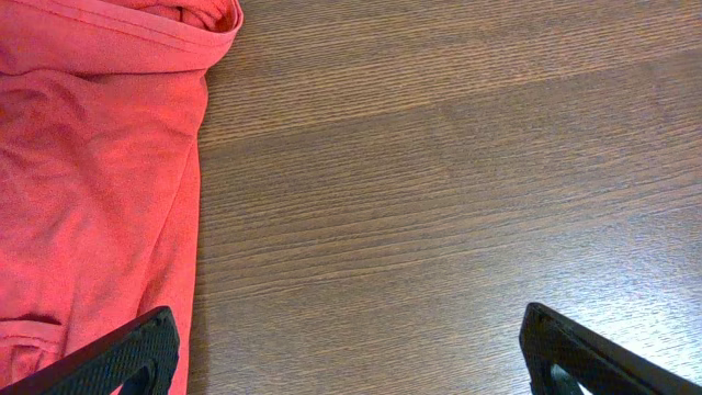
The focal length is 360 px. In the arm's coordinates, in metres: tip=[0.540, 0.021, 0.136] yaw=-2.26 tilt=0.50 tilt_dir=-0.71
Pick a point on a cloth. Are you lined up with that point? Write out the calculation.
Cloth: at (105, 61)
Where the gripper would land: (347, 258)
Error right in the image ~ -0.146 m
Error up in the image ~ 0.118 m
Image right, in the arm's axes = (cos(yaw), sin(yaw)) = (cos(-2.26), sin(-2.26)) = (-0.636, -0.772)
Image up, in the arm's axes = (-sin(yaw), cos(yaw)) = (0.772, -0.636)
Move = error right * image right + error up * image up = -0.146 * (-0.636, -0.772) + 0.118 * (0.772, -0.636) = (0.184, 0.038) m
New position = tip + move = (0.540, 0.021) + (0.184, 0.038) = (0.724, 0.059) m
Length of the move = sqrt(0.184**2 + 0.038**2) = 0.188 m
Lined up (within 0.02 m)? 0.188 >= 0.02, so no
